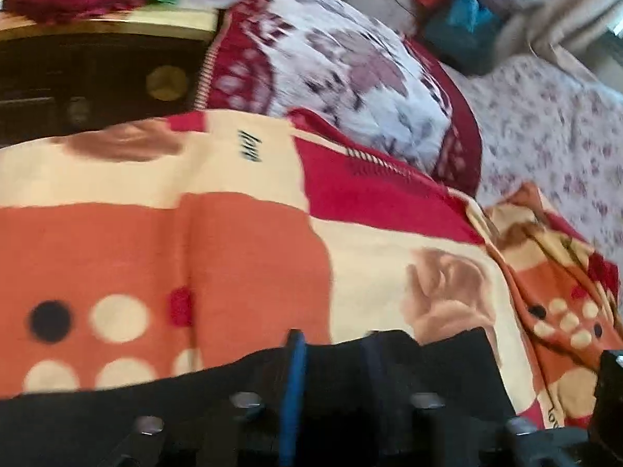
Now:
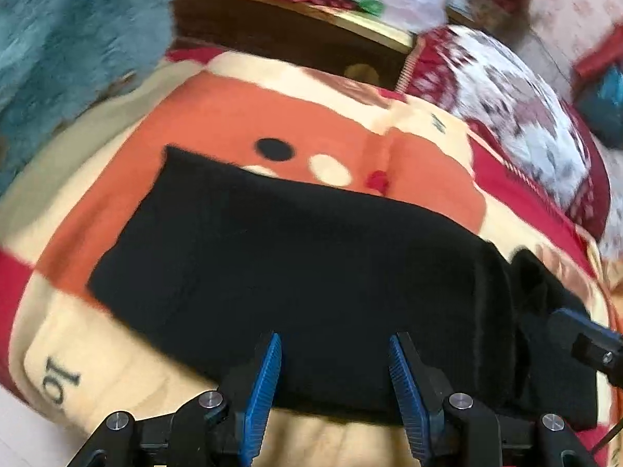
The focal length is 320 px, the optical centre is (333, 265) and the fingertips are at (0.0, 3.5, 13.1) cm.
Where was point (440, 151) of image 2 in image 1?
[254, 201]
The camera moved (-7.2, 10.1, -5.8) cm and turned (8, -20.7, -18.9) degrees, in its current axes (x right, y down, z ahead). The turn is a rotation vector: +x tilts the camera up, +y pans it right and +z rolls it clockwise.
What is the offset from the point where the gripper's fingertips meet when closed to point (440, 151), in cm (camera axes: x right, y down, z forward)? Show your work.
Same point in image 1: (254, 201)
Lens distortion: too large to triangulate
Depth ≈ 30.5 cm
Right of the camera ≈ 11.1 cm
Down from the camera ≈ -11.9 cm
Offset = (right, down, depth) - fingertips = (11.1, -11.9, 30.5) - (0.0, 3.5, 13.1) = (11.1, -15.4, 17.4) cm
Would closing now pinch that exact spot? no
